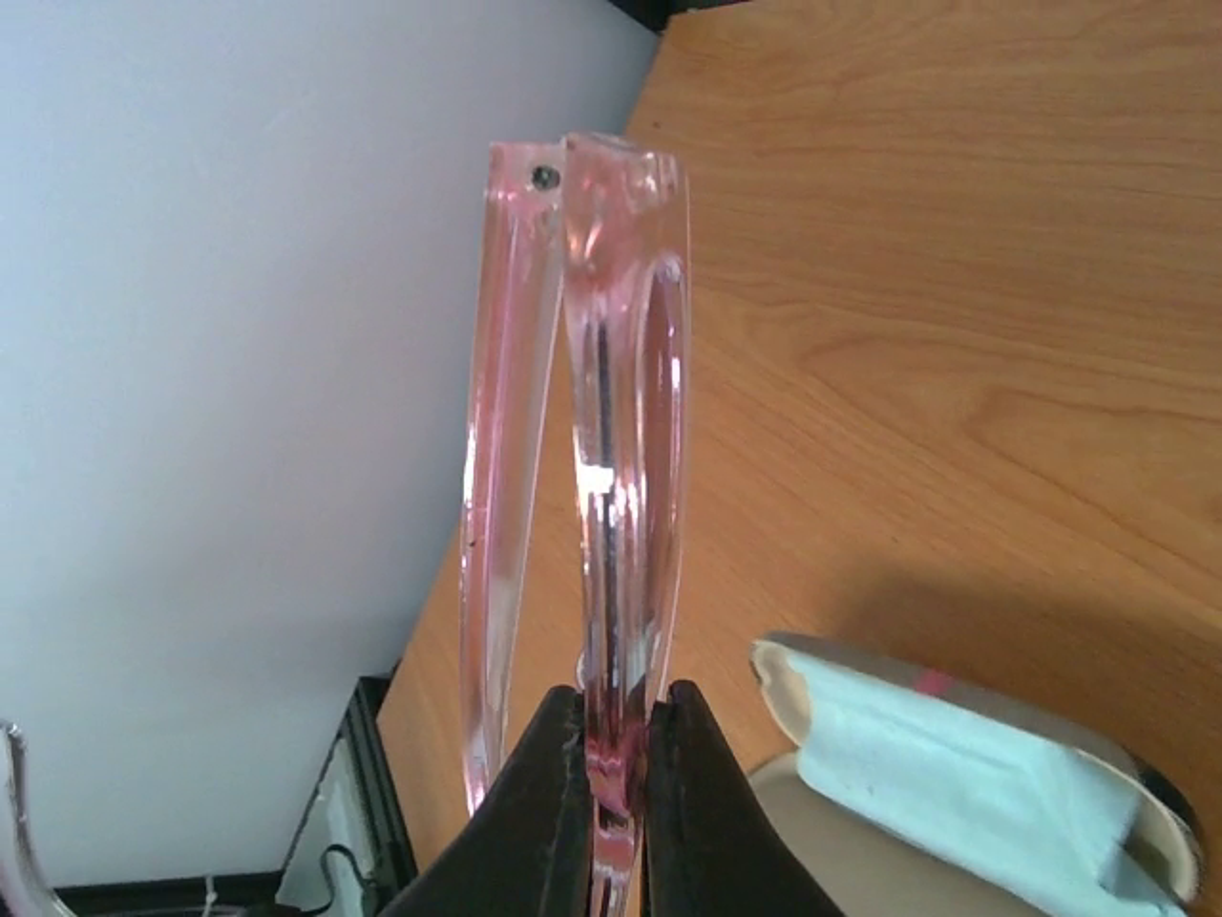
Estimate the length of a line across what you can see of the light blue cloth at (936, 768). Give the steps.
True size ≈ 12.8 cm
Opposite edges: (811, 705), (1147, 875)
Apparent size = √((1147 - 811)² + (875 - 705)²) = 377 px
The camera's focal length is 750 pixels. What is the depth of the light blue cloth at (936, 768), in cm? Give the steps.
Distance from the camera = focal length × true size / apparent size = 750 × 12.8 / 377 = 25.5 cm
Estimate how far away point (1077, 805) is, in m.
0.212
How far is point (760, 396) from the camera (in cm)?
41.3
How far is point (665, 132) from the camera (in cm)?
57.1
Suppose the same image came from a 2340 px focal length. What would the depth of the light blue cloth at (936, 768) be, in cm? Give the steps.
Distance from the camera = focal length × true size / apparent size = 2340 × 12.8 / 377 = 79.4 cm
